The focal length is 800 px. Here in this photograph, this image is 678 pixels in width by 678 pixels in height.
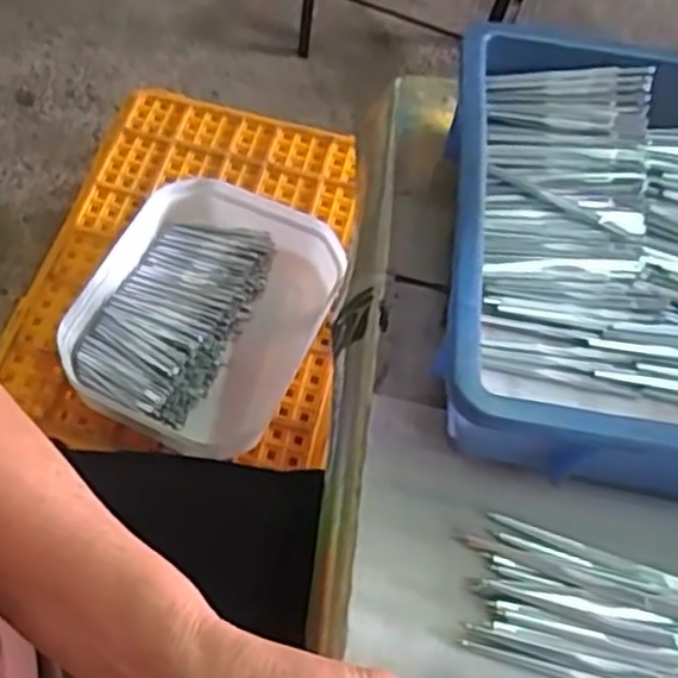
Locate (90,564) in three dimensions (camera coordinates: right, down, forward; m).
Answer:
(-0.094, 0.085, 0.292)

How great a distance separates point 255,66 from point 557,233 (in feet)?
3.750

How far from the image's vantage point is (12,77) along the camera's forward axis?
4.870 ft

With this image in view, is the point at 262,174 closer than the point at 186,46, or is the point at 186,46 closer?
the point at 262,174

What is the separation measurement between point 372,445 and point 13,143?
113.7 cm

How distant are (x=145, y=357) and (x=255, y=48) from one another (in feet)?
3.291

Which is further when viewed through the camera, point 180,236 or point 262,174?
point 262,174

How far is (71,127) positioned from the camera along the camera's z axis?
139.1 cm

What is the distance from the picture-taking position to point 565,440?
39.3 cm

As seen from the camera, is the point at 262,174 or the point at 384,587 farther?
the point at 262,174

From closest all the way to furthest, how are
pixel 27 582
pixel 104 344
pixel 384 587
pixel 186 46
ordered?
pixel 27 582 < pixel 384 587 < pixel 104 344 < pixel 186 46

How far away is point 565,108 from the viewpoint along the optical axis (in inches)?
21.29

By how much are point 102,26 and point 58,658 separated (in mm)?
1554

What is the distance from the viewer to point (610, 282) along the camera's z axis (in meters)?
0.509

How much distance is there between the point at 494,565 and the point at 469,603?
0.025m

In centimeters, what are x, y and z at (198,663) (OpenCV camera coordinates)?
(-4.9, 10.9, 27.0)

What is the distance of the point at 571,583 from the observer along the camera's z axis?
426 mm

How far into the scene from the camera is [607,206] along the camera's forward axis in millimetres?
523

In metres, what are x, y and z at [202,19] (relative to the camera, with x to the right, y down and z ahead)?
(-0.289, -0.675, 1.638)

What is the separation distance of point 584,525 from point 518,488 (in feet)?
0.118

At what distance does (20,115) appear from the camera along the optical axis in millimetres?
1384

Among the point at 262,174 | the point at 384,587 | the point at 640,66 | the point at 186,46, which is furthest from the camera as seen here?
the point at 186,46

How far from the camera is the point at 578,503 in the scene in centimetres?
44.8
